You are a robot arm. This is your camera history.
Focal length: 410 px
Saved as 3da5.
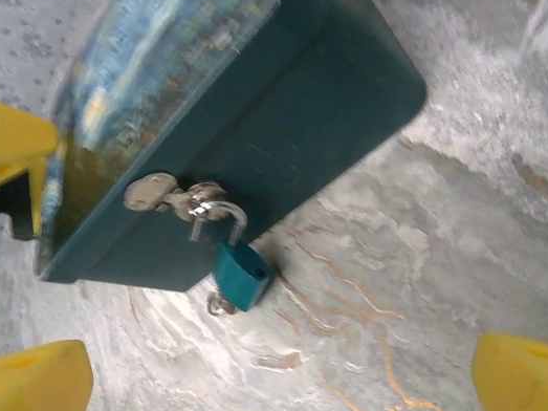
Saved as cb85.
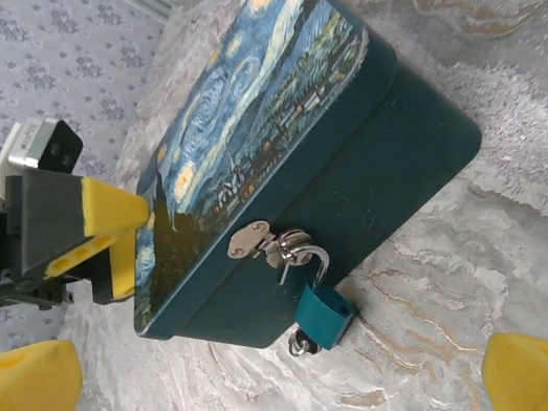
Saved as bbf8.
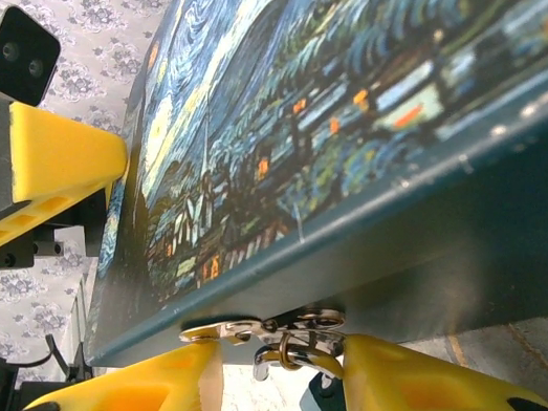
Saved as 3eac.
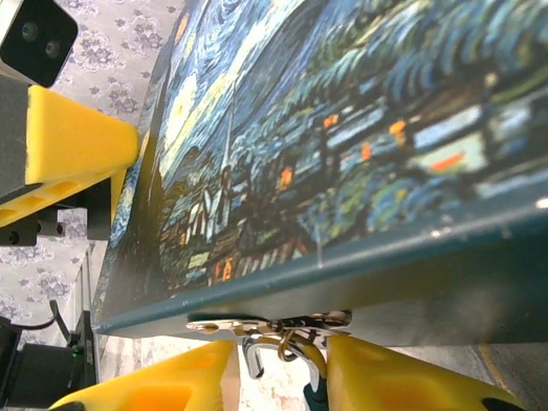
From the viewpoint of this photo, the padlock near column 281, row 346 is 9 cm away.
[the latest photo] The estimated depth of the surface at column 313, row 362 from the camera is 9 cm.
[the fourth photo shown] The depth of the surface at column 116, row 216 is 15 cm.
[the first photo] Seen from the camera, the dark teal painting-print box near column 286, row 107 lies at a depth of 13 cm.
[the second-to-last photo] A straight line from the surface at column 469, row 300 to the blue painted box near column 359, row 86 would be 5 cm long.
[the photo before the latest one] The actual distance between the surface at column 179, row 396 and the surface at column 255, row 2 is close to 7 cm.
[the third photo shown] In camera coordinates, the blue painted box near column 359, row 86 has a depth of 4 cm.
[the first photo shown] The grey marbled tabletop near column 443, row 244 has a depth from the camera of 13 cm.
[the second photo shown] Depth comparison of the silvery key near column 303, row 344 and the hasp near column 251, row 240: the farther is the silvery key.
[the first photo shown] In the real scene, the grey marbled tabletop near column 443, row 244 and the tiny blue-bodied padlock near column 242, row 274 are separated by 8 cm, point to point.
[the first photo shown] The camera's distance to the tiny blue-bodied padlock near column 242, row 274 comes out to 17 cm.
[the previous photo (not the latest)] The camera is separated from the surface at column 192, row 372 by 7 cm.
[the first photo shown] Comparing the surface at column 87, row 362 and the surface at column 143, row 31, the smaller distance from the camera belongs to the surface at column 87, row 362.
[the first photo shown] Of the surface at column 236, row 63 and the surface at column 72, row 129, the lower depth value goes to the surface at column 236, row 63.
